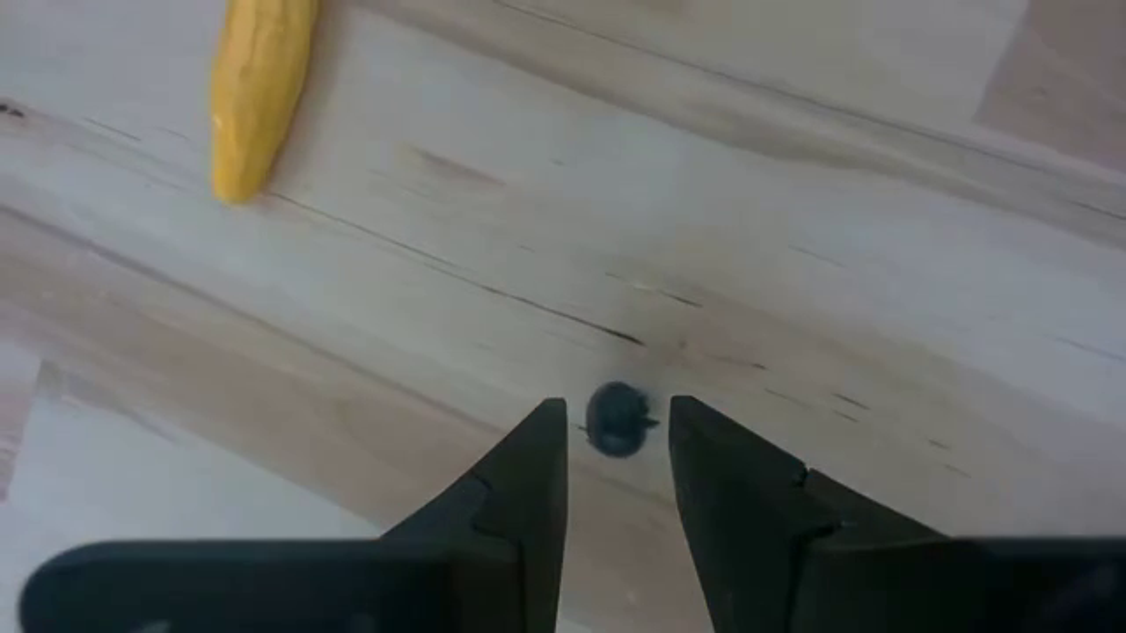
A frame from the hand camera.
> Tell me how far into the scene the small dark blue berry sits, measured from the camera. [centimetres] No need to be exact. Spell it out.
twelve centimetres
